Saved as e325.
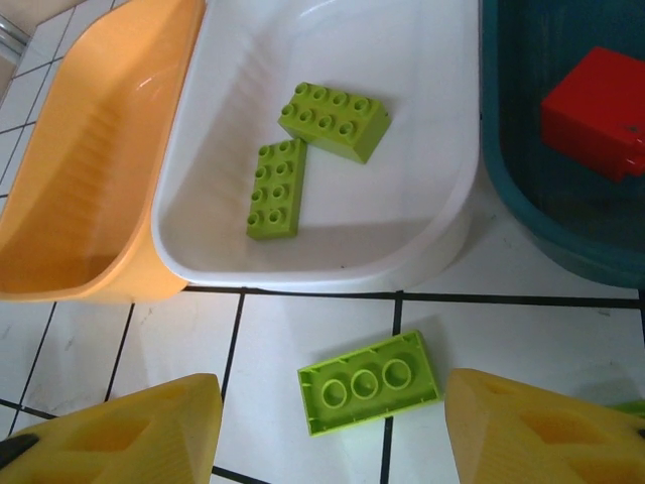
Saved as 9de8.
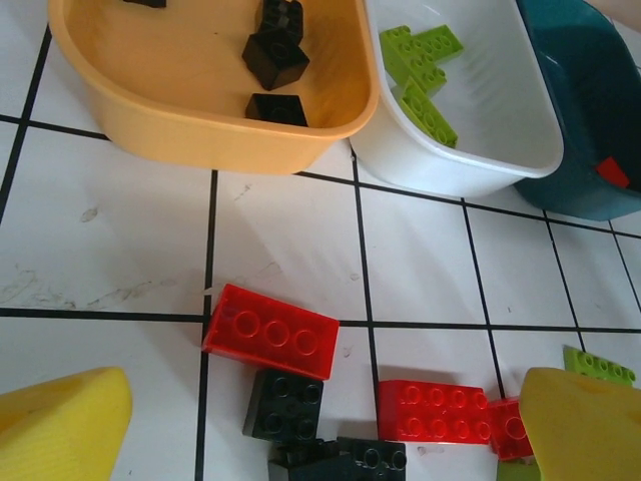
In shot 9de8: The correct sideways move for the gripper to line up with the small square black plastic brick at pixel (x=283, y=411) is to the left.
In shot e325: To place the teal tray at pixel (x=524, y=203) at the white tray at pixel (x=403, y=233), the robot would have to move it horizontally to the left in the image.
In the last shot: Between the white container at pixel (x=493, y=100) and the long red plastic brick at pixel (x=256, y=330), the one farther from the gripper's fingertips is the white container.
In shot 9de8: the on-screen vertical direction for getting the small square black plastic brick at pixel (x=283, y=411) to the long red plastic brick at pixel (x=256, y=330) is up
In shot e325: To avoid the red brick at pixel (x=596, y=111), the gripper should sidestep left.
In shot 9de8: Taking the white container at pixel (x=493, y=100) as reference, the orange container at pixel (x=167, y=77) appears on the left side in the photo.
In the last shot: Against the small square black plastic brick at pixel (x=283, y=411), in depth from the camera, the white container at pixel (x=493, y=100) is farther.
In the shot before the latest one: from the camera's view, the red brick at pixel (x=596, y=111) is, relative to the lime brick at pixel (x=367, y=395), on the right.
